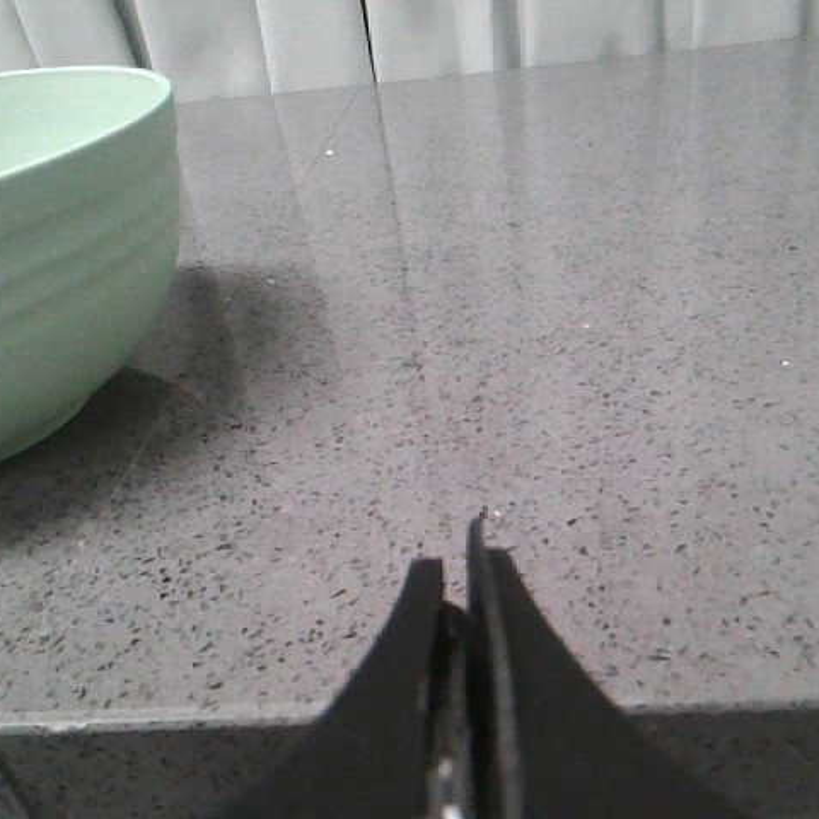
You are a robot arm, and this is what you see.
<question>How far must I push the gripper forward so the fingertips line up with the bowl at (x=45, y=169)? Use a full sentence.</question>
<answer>Along where the gripper points, the separation between its tips and the bowl at (x=45, y=169) is 11.3 cm.</answer>
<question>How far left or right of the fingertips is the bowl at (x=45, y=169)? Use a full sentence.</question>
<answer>To line the gripper up with the bowl at (x=45, y=169), it needs to move 10.1 cm left.</answer>
